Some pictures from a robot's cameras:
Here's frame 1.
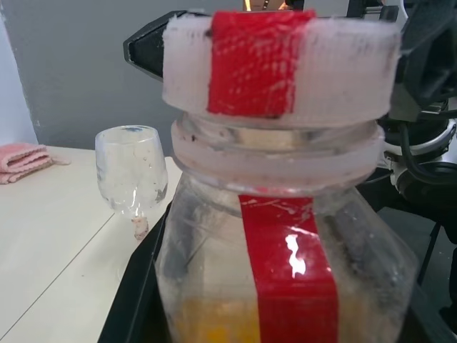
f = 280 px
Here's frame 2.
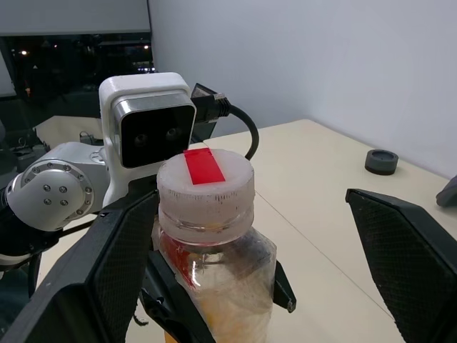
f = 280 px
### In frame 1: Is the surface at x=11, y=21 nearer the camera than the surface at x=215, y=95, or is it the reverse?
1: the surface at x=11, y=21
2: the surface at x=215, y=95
2

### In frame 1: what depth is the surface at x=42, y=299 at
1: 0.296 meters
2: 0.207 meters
1

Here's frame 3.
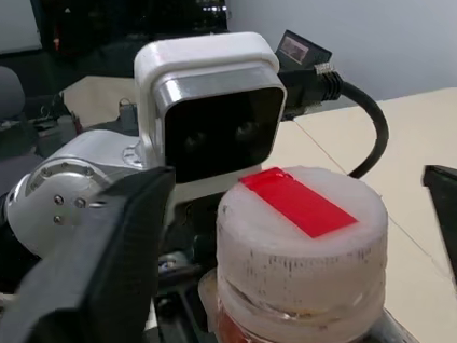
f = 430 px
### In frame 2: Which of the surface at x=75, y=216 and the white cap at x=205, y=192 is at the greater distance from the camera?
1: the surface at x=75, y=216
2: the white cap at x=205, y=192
1

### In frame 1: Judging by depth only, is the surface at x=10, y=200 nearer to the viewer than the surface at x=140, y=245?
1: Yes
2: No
2

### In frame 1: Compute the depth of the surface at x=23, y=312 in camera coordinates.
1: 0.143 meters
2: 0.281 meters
2

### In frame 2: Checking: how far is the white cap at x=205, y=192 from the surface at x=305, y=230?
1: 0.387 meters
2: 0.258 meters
1

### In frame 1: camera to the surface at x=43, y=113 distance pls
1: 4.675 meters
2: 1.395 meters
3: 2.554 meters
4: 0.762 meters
4

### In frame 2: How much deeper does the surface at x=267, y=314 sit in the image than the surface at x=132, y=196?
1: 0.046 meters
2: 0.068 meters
1

